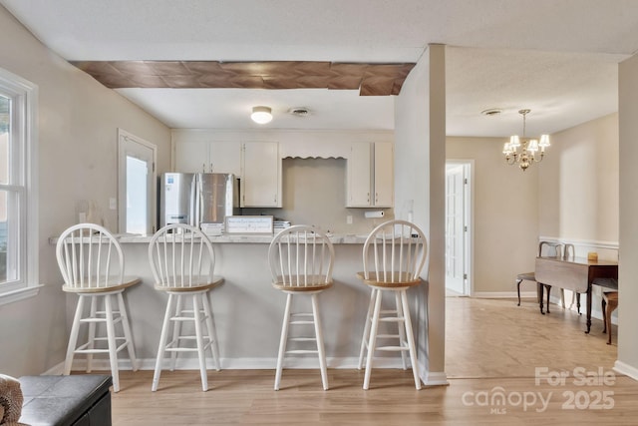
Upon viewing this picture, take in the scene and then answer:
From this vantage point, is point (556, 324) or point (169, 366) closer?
point (169, 366)

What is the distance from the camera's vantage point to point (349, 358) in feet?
7.91

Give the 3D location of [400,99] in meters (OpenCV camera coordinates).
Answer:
(0.75, -1.05, 2.96)

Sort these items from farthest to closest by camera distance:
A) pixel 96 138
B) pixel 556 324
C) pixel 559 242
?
pixel 559 242 > pixel 556 324 > pixel 96 138

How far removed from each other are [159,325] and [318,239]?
1.36 m

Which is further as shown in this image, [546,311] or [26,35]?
[546,311]

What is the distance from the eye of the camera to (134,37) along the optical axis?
2115 mm

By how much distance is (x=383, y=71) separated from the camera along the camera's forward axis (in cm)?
257

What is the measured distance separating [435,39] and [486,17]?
12.6 inches

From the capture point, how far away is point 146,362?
2.38 m

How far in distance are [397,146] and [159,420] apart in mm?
2778

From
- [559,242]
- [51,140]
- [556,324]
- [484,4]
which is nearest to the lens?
[484,4]

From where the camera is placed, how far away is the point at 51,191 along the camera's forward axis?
2277 mm

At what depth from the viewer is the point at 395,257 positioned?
2412 millimetres

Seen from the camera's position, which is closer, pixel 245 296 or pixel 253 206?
pixel 245 296

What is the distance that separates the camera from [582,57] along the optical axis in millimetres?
2363

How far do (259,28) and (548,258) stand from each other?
154 inches

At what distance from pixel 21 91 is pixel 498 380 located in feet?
12.2

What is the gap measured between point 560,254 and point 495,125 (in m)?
1.86

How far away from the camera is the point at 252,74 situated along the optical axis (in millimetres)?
2604

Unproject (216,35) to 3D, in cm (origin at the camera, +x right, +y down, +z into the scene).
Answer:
(-67, -116, 209)

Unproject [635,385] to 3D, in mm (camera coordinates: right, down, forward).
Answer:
(2172, 1183, 2197)

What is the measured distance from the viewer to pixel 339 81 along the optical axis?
2717 mm
